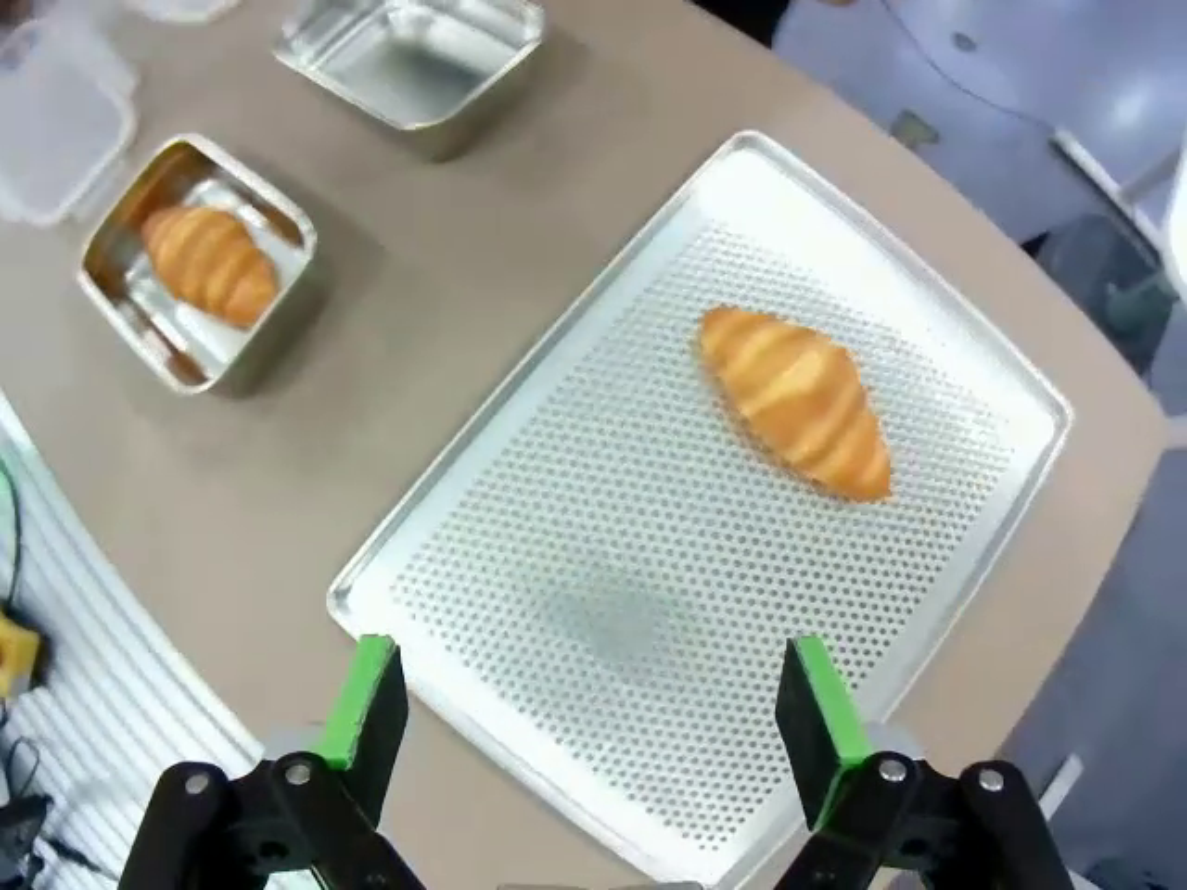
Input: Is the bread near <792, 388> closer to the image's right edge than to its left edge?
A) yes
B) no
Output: A)
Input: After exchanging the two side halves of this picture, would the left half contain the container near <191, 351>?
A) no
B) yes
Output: A)
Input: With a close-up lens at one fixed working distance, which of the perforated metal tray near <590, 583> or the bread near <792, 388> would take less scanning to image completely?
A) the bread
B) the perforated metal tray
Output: A)
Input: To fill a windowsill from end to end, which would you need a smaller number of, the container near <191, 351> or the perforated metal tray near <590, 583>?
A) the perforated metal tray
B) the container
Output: A)
